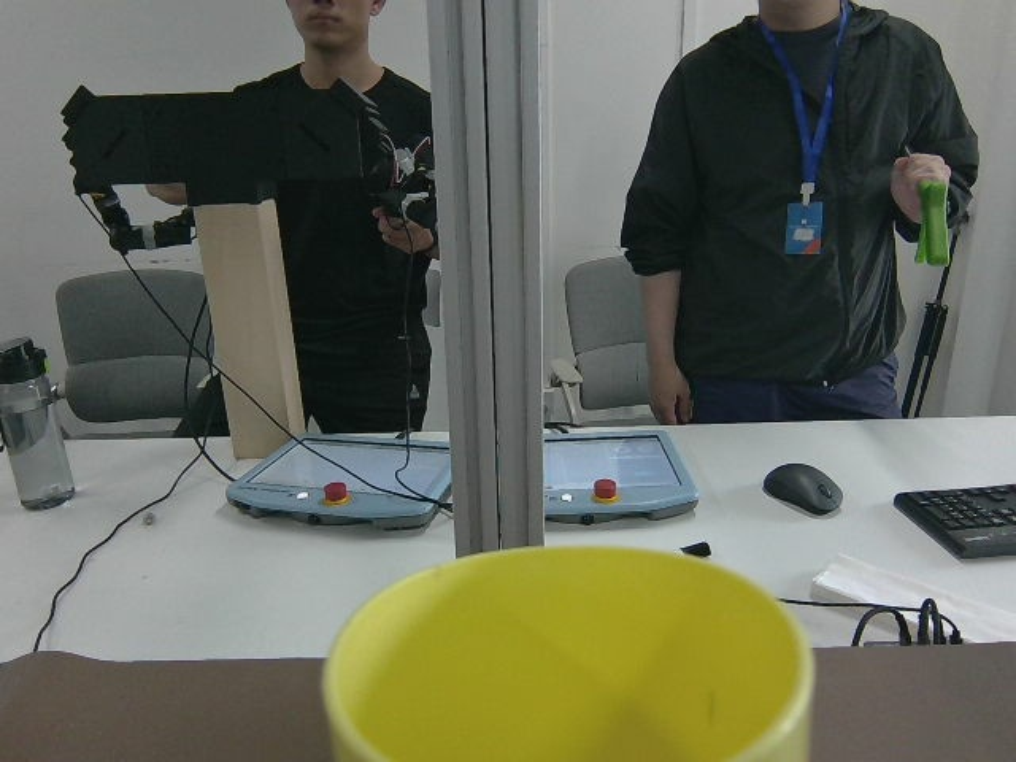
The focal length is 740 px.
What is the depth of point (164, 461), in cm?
117.4
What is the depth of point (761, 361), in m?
1.333
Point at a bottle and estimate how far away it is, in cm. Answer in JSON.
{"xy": [34, 440], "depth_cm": 100.7}
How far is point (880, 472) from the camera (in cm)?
107.9
